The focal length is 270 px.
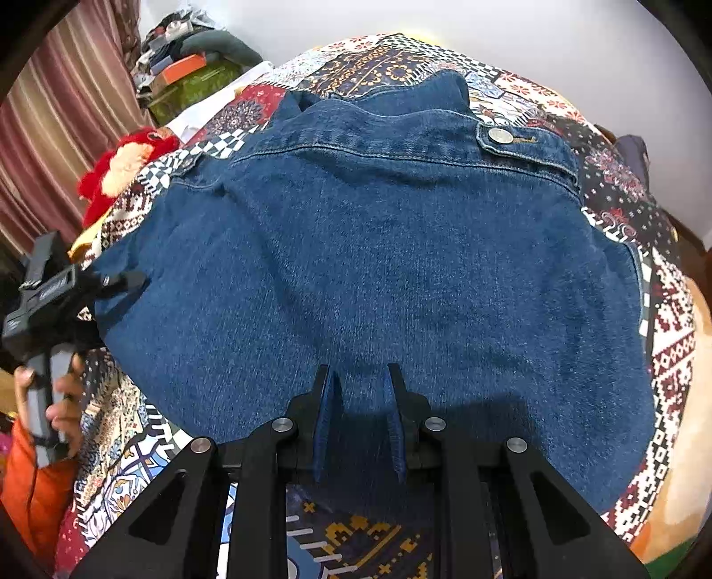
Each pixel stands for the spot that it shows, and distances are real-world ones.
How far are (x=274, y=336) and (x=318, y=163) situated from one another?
112 millimetres

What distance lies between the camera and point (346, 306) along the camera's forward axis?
130 mm

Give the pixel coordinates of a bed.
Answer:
(667,311)

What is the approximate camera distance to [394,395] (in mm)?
93

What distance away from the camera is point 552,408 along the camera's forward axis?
0.091 metres

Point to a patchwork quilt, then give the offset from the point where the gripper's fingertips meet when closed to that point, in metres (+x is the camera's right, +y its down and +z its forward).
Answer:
[391,67], offset (0.054, -0.432, 0.206)

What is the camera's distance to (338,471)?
0.103m

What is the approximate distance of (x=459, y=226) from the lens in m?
0.137

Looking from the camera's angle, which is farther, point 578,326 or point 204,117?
point 204,117

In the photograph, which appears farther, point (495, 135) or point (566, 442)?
point (495, 135)

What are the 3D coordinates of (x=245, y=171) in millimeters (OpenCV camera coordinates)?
(-85, -96, 174)

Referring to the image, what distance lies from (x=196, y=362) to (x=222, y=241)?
82 mm

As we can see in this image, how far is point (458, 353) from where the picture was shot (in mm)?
113

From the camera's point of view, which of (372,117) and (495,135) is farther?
(372,117)

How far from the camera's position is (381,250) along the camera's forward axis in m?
0.138

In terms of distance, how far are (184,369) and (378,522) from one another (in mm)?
133

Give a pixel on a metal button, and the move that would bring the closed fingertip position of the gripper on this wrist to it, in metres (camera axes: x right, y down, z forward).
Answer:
(500, 136), offset (0.091, -0.144, 0.008)

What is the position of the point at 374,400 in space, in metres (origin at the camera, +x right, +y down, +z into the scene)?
(0.007, 0.043, 0.113)

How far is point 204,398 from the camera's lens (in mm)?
122

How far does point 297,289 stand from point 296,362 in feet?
0.121
